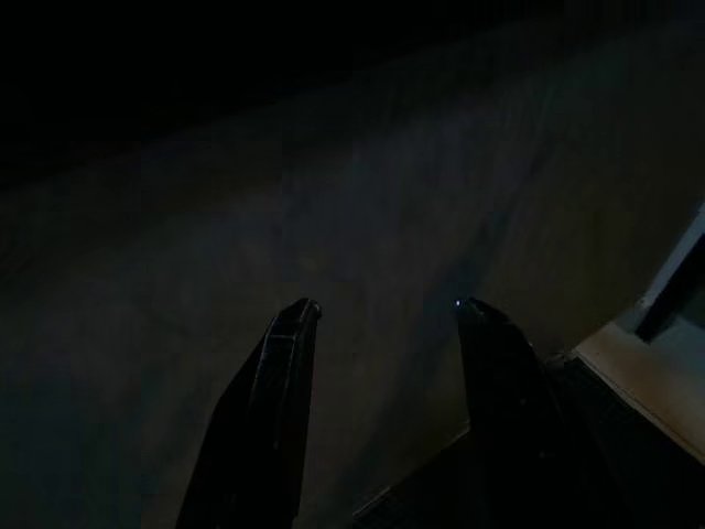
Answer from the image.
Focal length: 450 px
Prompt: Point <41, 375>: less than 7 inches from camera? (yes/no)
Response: No.

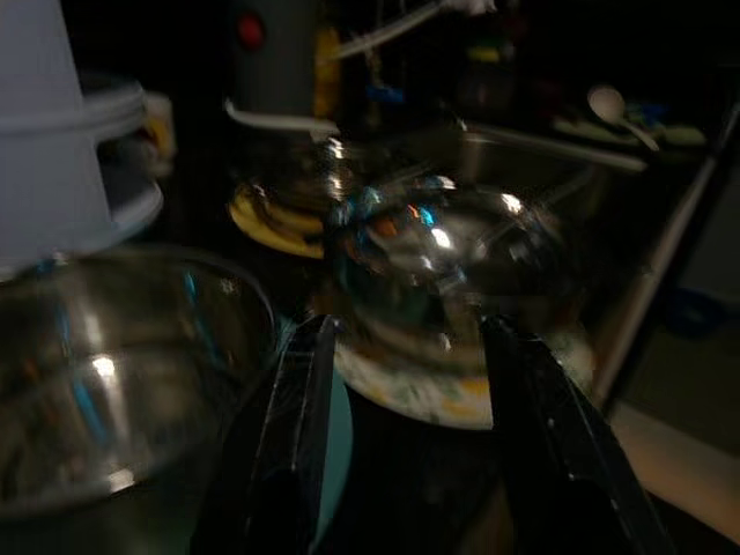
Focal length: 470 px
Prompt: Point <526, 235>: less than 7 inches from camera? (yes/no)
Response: No.

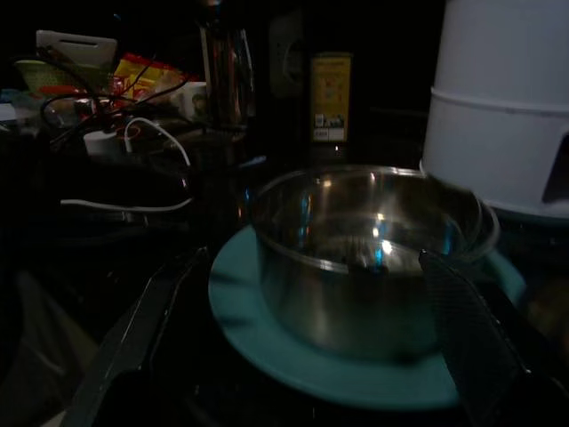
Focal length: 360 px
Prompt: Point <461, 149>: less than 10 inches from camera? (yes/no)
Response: No.

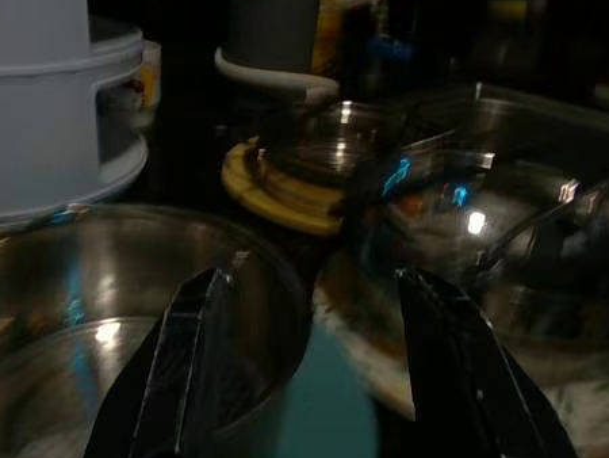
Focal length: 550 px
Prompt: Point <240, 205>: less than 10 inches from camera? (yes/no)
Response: No.

